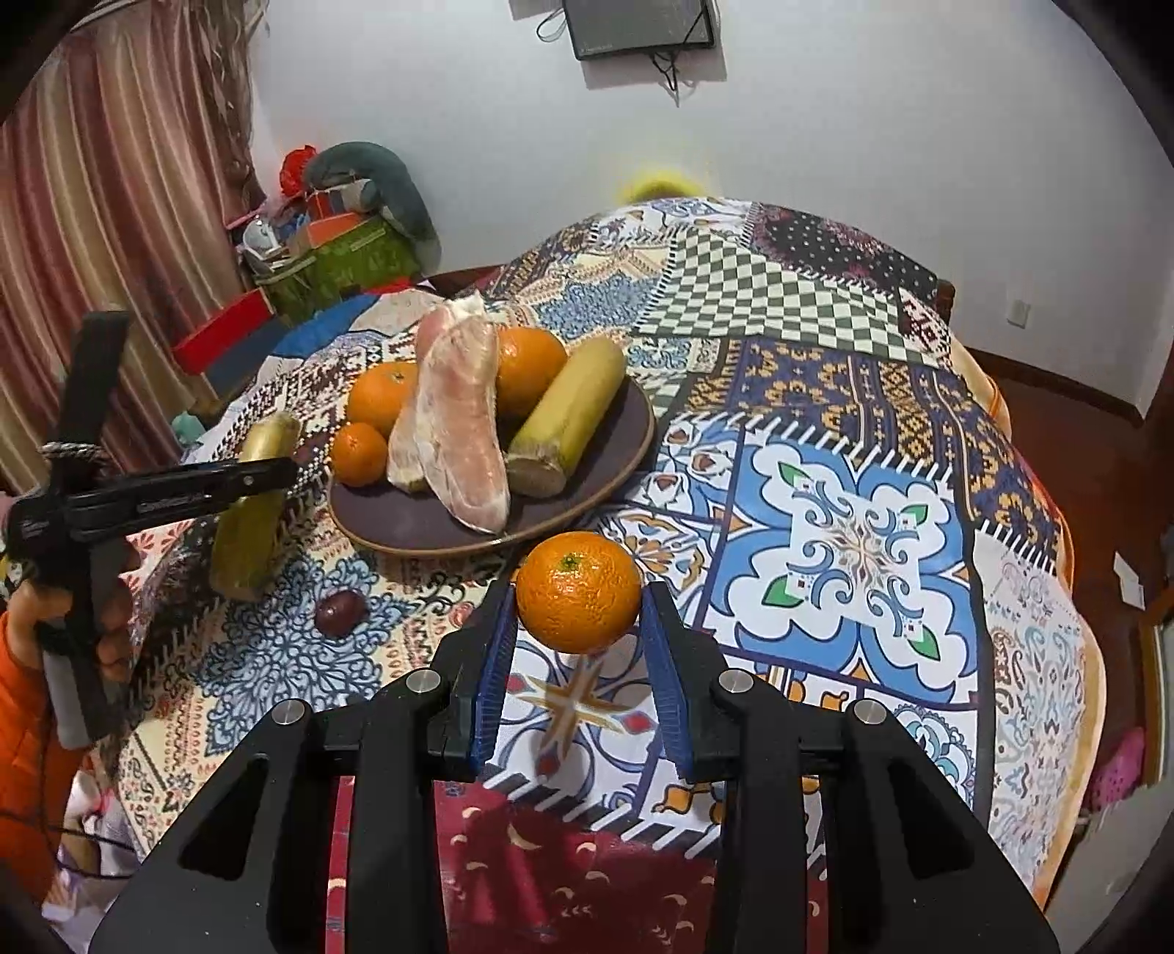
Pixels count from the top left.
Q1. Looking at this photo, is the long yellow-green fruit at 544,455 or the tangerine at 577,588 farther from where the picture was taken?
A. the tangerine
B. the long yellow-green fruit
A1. B. the long yellow-green fruit

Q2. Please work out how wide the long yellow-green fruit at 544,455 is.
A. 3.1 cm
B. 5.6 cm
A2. A. 3.1 cm

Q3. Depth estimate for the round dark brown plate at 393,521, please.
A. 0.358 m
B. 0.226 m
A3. B. 0.226 m

